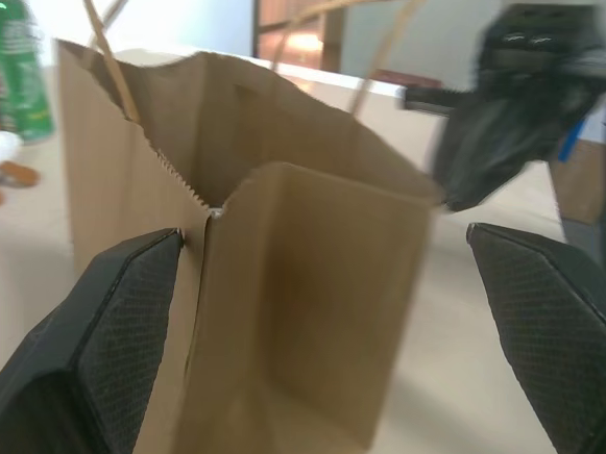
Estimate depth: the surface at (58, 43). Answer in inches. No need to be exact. 7 in
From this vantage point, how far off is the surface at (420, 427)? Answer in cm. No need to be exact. 20 cm
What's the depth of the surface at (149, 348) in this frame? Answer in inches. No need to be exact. 3 in
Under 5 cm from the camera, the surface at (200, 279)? no
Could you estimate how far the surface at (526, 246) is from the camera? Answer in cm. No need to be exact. 8 cm
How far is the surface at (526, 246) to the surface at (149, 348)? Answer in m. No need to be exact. 0.07 m
